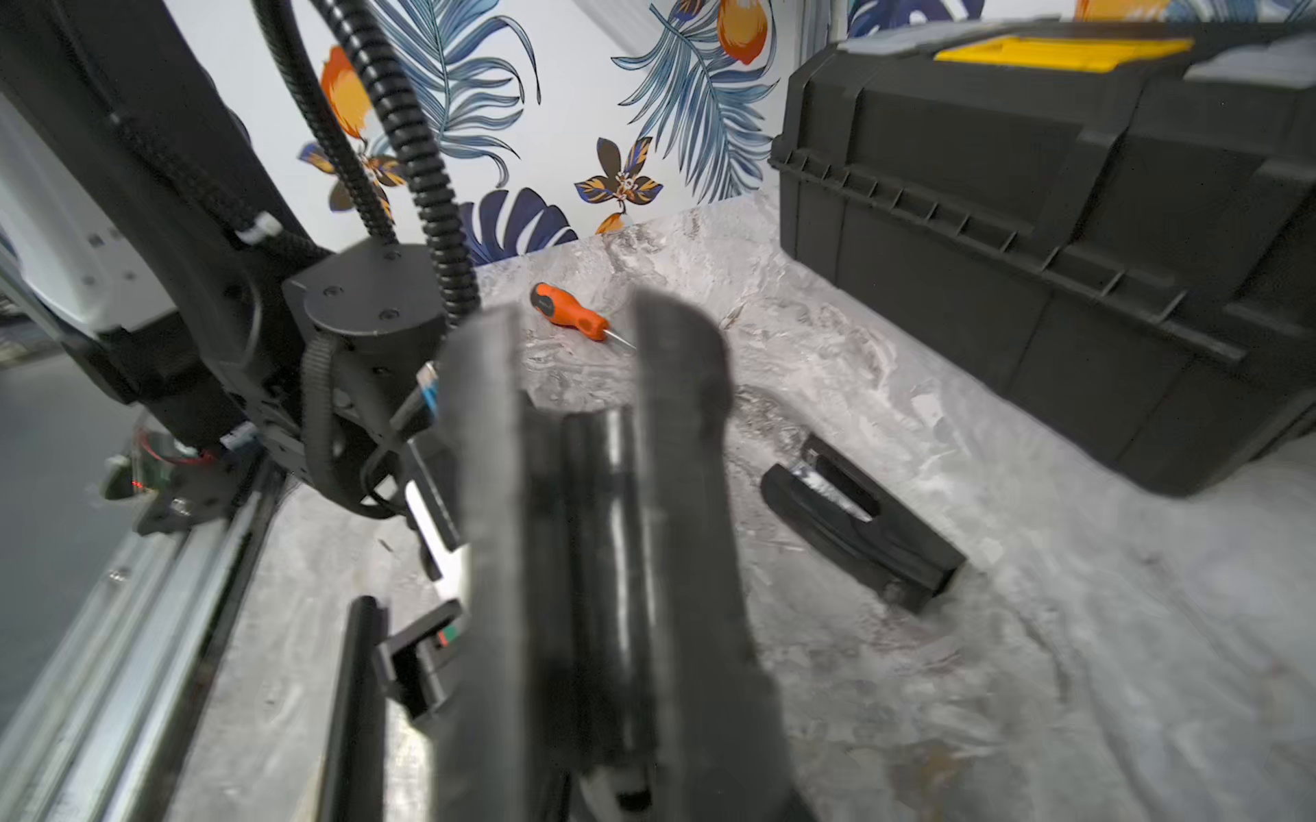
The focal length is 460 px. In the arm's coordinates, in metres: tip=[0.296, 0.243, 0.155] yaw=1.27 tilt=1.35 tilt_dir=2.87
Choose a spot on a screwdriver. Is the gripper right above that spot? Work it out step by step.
Screwdriver: at (555, 303)
Spot straight below the gripper: below the picture
Gap right in the picture ≈ -0.106 m
Gap up in the picture ≈ 0.393 m
Picture right, in the arm's axes = (cos(yaw), sin(yaw)) = (cos(1.27), sin(1.27)) = (0.296, 0.955)
Picture up, in the arm's axes = (-sin(yaw), cos(yaw)) = (-0.955, 0.296)
Move = gap right × picture right + gap up × picture up = -0.106 × (0.296, 0.955) + 0.393 × (-0.955, 0.296) = (-0.407, 0.015) m
Target = tip + move = (0.296, 0.243) + (-0.407, 0.015) = (-0.111, 0.258) m
Distance to move = √((-0.407)² + 0.015²) = 0.407 m
Lined up (within 0.02 m)? 0.407 ≥ 0.02, so no
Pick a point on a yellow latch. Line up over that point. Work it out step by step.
Yellow latch: at (1030, 53)
Spot straight below the gripper: below the picture
Gap right in the picture ≈ 0.262 m
Gap up in the picture ≈ 0.333 m
Picture right, in the arm's axes = (cos(yaw), sin(yaw)) = (cos(1.27), sin(1.27)) = (0.296, 0.955)
Picture up, in the arm's axes = (-sin(yaw), cos(yaw)) = (-0.955, 0.296)
Move = gap right × picture right + gap up × picture up = 0.262 × (0.296, 0.955) + 0.333 × (-0.955, 0.296) = (-0.240, 0.349) m
Target = tip + move = (0.296, 0.243) + (-0.240, 0.349) = (0.056, 0.592) m
Distance to move = √((-0.240)² + 0.349²) = 0.424 m
Lined up already (within 0.02 m)? 0.424 ≥ 0.02, so no
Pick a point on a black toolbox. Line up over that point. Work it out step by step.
Black toolbox: at (1062, 207)
Spot straight below the gripper: below the picture
Gap right in the picture ≈ 0.232 m
Gap up in the picture ≈ 0.222 m
Picture right, in the arm's axes = (cos(yaw), sin(yaw)) = (cos(1.27), sin(1.27)) = (0.296, 0.955)
Picture up, in the arm's axes = (-sin(yaw), cos(yaw)) = (-0.955, 0.296)
Move = gap right × picture right + gap up × picture up = 0.232 × (0.296, 0.955) + 0.222 × (-0.955, 0.296) = (-0.143, 0.287) m
Target = tip + move = (0.296, 0.243) + (-0.143, 0.287) = (0.153, 0.530) m
Distance to move = √((-0.143)² + 0.287²) = 0.321 m
Lined up already (within 0.02 m)? 0.321 ≥ 0.02, so no
